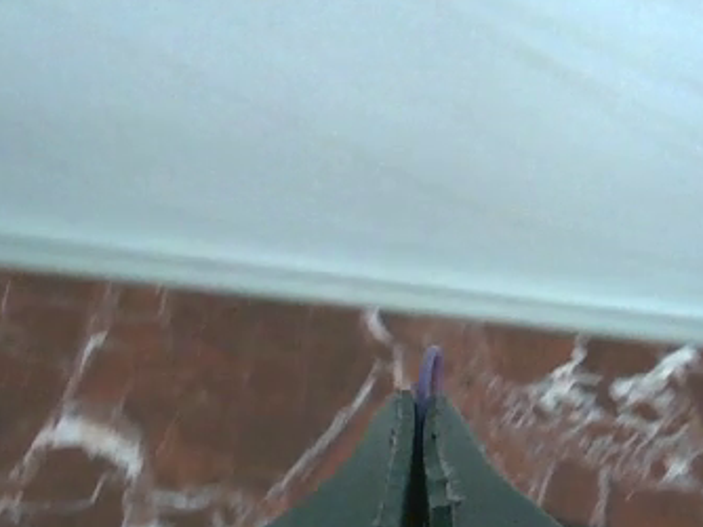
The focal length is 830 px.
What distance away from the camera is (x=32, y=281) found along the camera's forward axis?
22.09 inches

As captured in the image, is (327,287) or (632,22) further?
(327,287)

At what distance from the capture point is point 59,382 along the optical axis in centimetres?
51.7

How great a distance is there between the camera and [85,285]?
1.857ft

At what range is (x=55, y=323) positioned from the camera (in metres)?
0.543

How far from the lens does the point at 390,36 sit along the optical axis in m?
0.455

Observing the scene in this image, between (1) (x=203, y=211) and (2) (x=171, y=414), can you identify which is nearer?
(2) (x=171, y=414)

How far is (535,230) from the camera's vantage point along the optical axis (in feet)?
1.886

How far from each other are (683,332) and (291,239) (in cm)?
31.7

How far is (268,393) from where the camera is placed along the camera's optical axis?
53.7 centimetres

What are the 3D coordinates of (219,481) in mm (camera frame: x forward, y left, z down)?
(492, 78, 130)

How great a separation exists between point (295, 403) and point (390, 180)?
0.157 meters

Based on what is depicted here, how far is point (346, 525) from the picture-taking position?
0.086 m

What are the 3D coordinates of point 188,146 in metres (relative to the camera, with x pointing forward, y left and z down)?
(0.522, 0.099, -0.071)

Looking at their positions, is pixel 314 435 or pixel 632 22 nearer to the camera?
pixel 632 22

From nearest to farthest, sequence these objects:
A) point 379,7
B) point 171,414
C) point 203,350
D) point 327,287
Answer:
point 379,7 < point 171,414 < point 203,350 < point 327,287

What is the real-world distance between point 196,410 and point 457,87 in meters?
0.253

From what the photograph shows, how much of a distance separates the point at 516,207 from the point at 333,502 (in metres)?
0.481

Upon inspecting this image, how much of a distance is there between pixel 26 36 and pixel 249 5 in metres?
0.124

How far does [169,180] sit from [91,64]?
0.093 metres

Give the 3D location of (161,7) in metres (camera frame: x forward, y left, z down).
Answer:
(0.446, 0.098, -0.133)

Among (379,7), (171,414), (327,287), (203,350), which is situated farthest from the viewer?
(327,287)

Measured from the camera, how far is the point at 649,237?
0.577 metres
